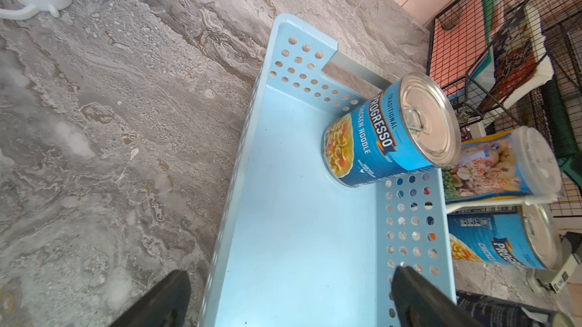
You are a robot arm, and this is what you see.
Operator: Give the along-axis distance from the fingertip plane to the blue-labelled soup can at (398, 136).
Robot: Measured along the approach axis, the fingertips are short of the blue-labelled soup can at (398, 136) by 101 mm.
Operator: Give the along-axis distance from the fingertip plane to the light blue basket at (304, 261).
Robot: Measured along the approach axis, the fingertips are short of the light blue basket at (304, 261) by 85 mm.
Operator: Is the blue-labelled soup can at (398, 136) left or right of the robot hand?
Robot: The side of the gripper that the blue-labelled soup can at (398, 136) is on is the right.
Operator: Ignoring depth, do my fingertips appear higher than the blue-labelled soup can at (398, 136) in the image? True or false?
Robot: False.
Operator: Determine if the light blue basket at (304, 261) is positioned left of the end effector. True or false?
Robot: false
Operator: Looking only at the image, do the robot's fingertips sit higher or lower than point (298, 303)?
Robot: In the image, the robot's fingertips appear higher than point (298, 303).
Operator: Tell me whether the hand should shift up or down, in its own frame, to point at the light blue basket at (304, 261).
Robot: In the gripper frame, the vertical direction toward the light blue basket at (304, 261) is down.
